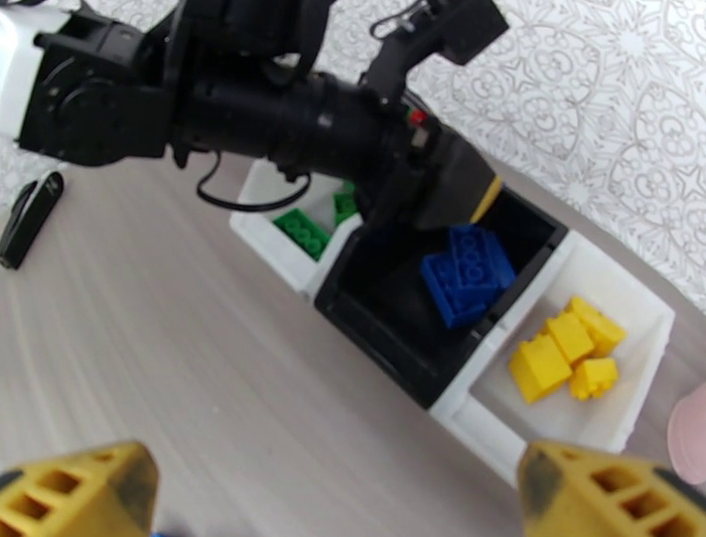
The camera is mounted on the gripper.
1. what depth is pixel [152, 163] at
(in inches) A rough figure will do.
19 inches
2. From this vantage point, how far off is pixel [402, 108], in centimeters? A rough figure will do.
21 centimeters
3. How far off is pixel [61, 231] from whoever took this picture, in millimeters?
410 millimeters
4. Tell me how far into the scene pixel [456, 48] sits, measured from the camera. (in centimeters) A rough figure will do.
20 centimeters
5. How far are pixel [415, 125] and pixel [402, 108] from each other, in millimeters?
14 millimeters
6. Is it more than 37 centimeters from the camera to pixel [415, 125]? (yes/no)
No
